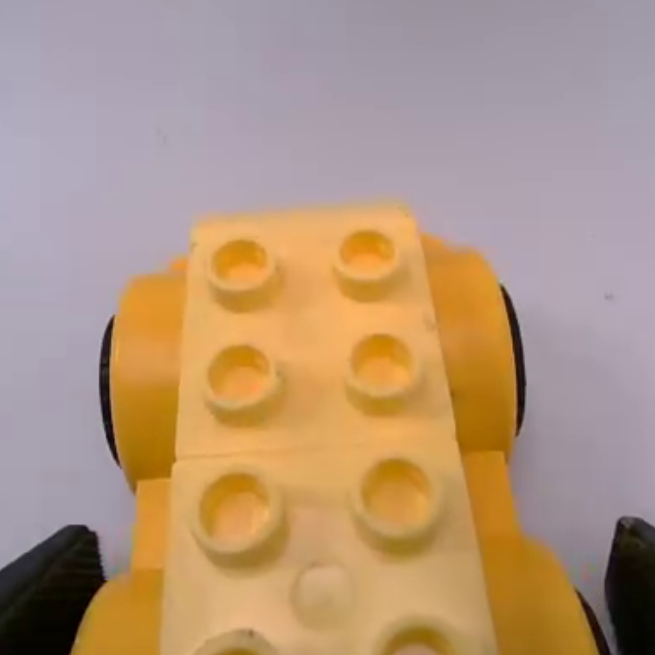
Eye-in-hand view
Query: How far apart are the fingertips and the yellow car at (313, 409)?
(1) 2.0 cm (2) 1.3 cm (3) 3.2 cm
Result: (3)
